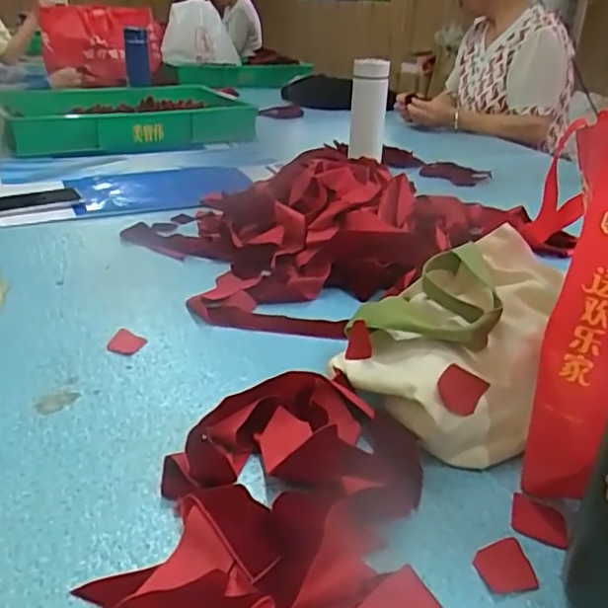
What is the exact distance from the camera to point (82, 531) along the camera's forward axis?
1.287 ft

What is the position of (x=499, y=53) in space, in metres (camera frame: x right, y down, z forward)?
(0.508, -0.648, 1.592)

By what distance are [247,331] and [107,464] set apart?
0.736ft

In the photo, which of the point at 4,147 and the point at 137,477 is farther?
the point at 4,147

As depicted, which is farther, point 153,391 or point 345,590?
point 153,391

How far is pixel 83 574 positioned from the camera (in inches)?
14.28

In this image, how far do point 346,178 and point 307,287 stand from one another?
0.21 m

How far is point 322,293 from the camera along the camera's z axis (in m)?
0.72

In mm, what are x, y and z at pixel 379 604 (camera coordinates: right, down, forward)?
(41, 165, 337)

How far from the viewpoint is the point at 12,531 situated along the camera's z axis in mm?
391

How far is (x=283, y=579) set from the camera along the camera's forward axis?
34.0cm

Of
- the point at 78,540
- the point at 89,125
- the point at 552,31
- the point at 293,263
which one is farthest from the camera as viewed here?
the point at 552,31

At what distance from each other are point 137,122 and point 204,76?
90.7 cm

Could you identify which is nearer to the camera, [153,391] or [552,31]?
[153,391]

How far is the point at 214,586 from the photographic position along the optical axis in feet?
1.12

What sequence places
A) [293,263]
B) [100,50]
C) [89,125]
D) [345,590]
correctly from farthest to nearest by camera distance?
[100,50] → [89,125] → [293,263] → [345,590]

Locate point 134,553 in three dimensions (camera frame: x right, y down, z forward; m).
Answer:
(-0.104, 0.154, 0.379)

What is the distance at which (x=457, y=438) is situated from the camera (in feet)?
1.47

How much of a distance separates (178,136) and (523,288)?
101.6 cm

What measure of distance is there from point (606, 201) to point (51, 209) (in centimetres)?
83.1

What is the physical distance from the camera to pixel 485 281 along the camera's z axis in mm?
556

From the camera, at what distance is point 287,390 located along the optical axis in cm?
49.0

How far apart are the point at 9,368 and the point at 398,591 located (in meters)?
0.40
